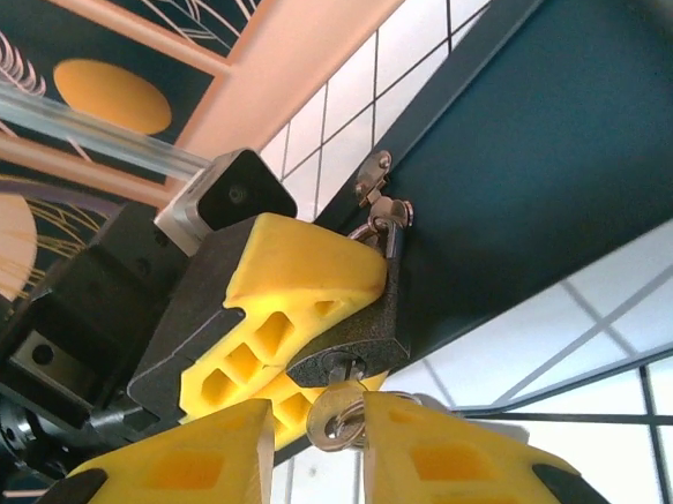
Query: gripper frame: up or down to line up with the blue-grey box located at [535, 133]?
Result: The gripper should go up.
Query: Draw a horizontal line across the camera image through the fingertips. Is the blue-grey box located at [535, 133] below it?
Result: No.
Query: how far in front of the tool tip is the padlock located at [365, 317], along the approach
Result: Approx. 2.2 cm.
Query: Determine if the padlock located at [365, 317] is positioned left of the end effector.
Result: no
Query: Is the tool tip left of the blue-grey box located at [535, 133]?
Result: yes
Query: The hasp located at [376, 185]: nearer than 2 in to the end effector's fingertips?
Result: no
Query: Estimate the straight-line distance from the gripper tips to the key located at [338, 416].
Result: Something like 0.8 cm.
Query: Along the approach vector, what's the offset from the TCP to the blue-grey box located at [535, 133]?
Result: Roughly 3.9 cm ahead of the tips.
